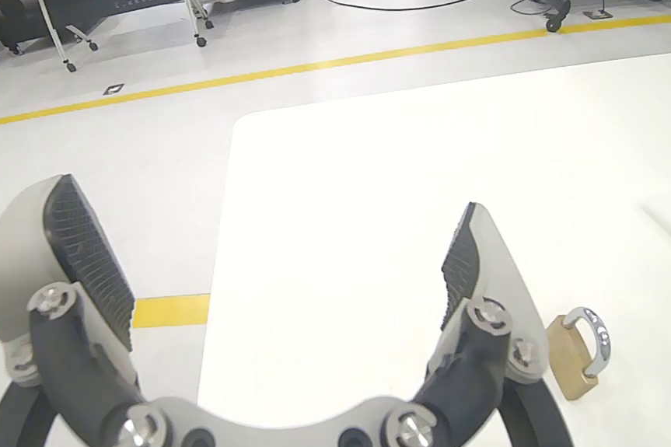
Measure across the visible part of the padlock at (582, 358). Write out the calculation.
Real span ~ 4.3 cm
Edges: (564, 315), (595, 386)
Span in the image = sqrt((595 - 564)**2 + (386 - 315)**2) = 77 px
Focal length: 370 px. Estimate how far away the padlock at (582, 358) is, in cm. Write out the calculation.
Distance = focal length * real span / span in the image = 370 * 4.3 / 77 = 20.7 cm
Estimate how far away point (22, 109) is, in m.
2.526
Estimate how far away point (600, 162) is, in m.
0.359
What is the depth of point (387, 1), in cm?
268.4
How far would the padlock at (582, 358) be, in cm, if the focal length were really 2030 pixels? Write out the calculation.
Distance = focal length * real span / span in the image = 2030 * 4.3 / 77 = 113.4 cm
